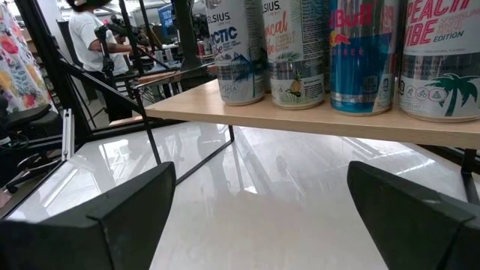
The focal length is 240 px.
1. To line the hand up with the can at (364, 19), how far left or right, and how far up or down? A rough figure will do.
Right: 85mm / up: 75mm.
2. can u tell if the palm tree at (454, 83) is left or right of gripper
Right.
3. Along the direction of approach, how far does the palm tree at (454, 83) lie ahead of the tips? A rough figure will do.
72mm.
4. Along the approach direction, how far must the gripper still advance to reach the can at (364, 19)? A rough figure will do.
107mm.
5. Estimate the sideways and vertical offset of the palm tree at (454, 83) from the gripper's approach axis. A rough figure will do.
Right: 138mm / up: 31mm.
